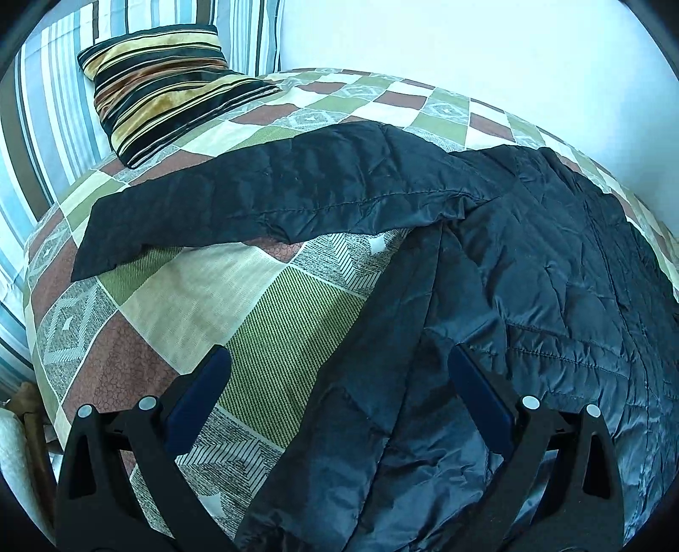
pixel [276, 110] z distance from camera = 0.409 m
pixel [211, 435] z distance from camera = 0.110 m
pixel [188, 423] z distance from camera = 0.066 m
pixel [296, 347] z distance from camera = 0.149 m
